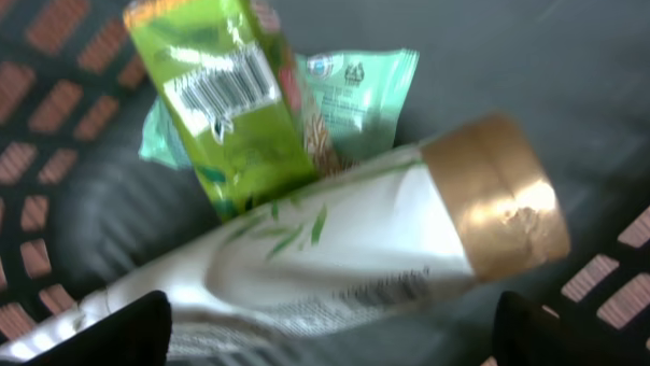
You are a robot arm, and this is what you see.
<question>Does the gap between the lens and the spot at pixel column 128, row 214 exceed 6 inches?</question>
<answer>Yep.</answer>
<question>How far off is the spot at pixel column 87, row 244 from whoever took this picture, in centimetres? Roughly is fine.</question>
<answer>Looks like 21 centimetres.</answer>
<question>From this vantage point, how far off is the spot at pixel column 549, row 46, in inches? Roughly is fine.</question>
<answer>The depth is 7 inches.</answer>
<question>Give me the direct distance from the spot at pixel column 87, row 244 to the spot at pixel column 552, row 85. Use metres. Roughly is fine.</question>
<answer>About 0.28 metres, straight-line.</answer>
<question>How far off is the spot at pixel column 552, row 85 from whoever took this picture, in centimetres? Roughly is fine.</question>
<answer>Roughly 18 centimetres.</answer>
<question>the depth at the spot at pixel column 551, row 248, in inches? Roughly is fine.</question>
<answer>Approximately 4 inches.</answer>
